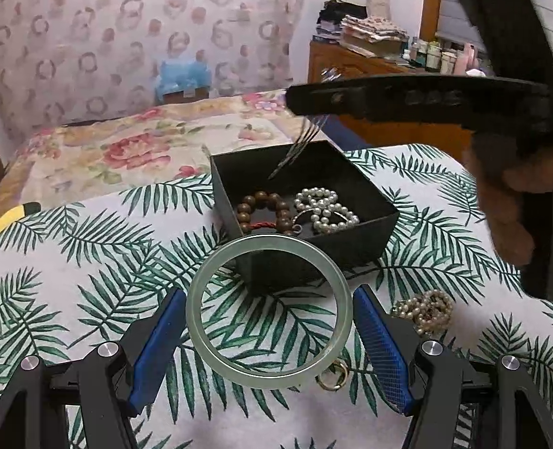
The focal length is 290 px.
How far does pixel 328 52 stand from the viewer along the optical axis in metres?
1.82

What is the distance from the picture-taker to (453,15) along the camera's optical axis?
1225 millimetres

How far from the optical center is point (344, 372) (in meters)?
0.18

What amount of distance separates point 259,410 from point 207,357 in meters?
0.09

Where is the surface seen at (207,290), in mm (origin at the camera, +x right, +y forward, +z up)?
(-55, 227, -53)

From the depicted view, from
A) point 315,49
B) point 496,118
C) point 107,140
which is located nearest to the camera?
point 496,118

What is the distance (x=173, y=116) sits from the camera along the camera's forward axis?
118.6 cm

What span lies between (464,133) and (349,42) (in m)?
1.02

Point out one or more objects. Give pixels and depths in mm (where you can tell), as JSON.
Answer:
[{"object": "cloth", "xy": [80, 272], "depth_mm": 225}, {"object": "small gold ring", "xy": [332, 376]}, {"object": "pearl bracelet", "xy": [326, 207]}, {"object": "black box", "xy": [354, 247], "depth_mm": 227}, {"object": "wooden dresser", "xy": [343, 63], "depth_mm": 1725}, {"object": "brown bead bracelet", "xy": [266, 210]}]

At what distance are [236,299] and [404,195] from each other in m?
0.24

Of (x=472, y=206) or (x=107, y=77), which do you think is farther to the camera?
(x=107, y=77)

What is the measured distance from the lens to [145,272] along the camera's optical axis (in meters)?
0.23

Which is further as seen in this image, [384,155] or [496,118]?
[384,155]

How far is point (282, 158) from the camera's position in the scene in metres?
0.29

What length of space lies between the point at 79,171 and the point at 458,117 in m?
1.10

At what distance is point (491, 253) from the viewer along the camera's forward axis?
27.0cm

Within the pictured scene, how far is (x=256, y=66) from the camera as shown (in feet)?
6.24

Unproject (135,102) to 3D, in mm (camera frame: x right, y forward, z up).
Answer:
(-980, 1735, 844)
